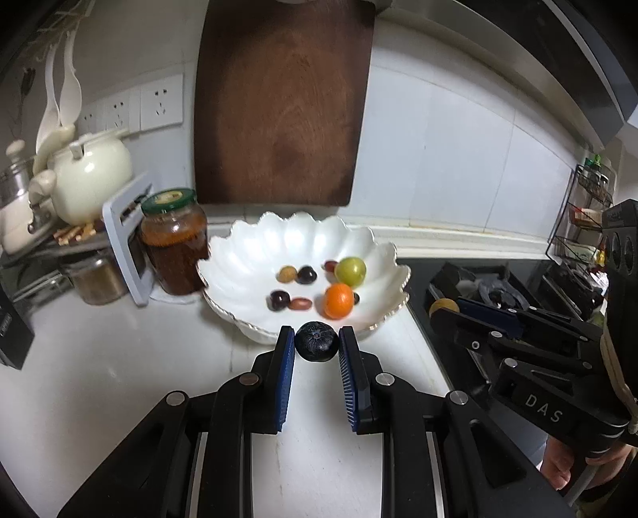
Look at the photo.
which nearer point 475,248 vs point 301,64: point 301,64
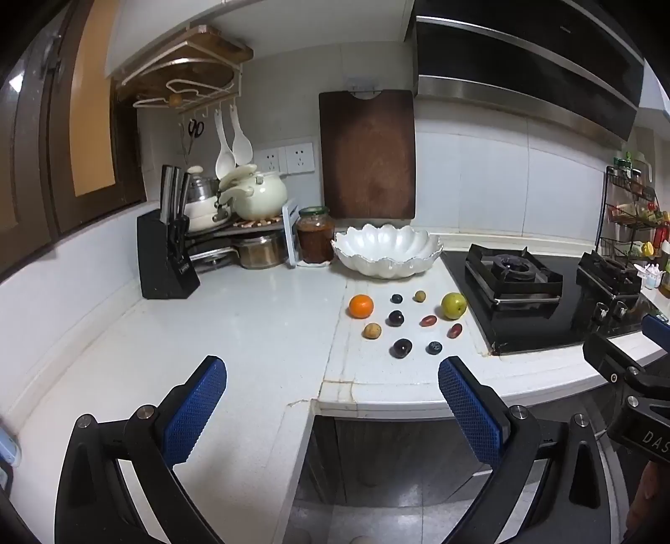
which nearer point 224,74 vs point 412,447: point 412,447
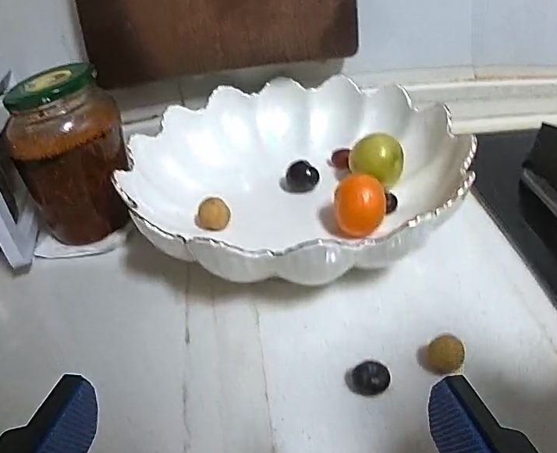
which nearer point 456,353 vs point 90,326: point 456,353
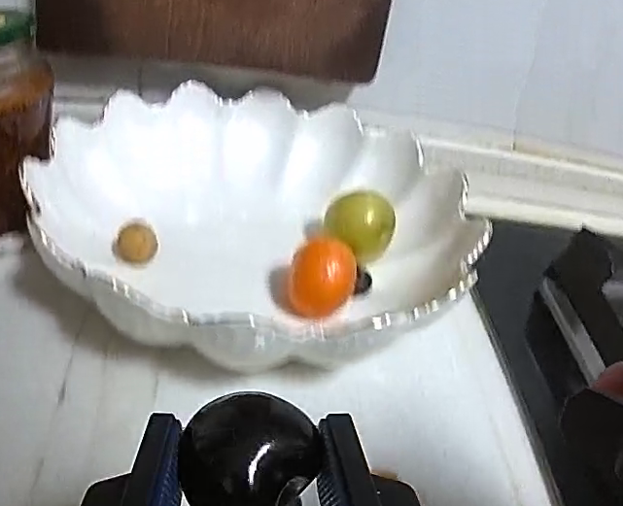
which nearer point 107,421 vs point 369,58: point 107,421
